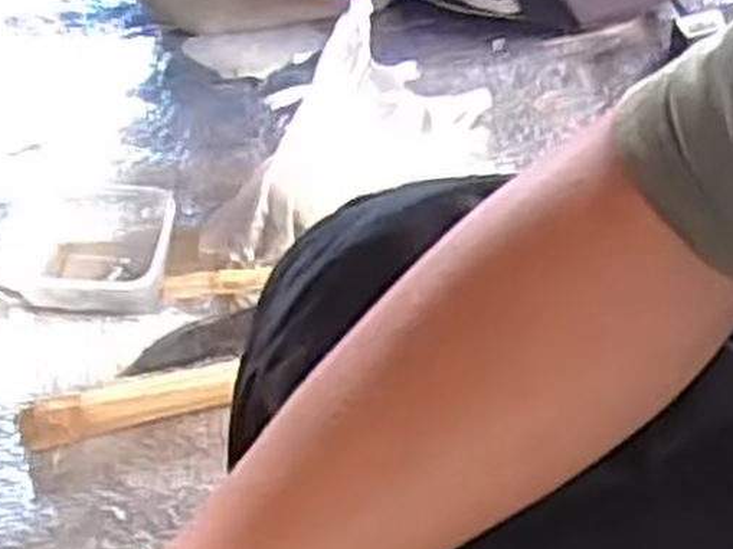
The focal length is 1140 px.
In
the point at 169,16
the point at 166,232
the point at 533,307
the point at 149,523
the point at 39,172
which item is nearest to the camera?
the point at 533,307

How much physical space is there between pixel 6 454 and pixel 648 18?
0.548 m

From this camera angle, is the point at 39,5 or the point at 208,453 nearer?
the point at 208,453

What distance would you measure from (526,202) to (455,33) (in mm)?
545

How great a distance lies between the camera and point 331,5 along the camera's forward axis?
886 mm

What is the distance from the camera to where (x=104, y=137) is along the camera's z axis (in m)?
0.827

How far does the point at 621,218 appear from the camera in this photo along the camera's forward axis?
34.7 cm

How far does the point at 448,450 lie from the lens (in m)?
0.348

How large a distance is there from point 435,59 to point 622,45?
0.139 metres

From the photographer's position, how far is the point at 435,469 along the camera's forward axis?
34.9 centimetres

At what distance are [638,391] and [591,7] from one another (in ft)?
1.772

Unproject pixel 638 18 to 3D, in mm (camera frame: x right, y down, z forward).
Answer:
(203, -192, 851)

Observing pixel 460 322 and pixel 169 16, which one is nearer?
pixel 460 322

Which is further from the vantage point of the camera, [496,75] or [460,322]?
[496,75]

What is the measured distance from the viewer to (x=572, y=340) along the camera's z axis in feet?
1.145

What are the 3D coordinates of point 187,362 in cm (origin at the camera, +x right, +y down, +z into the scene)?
(-10.7, 5.2, 68.2)

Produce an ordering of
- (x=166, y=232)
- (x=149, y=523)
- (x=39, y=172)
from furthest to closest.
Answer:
(x=39, y=172) → (x=166, y=232) → (x=149, y=523)

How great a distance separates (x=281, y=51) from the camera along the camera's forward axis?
2.886 ft

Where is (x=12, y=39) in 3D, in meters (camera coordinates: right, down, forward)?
(-0.295, -0.195, 0.925)

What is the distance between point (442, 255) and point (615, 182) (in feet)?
0.189

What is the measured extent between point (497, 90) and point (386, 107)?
0.356ft

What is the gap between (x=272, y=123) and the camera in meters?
0.832

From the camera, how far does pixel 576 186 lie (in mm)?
352
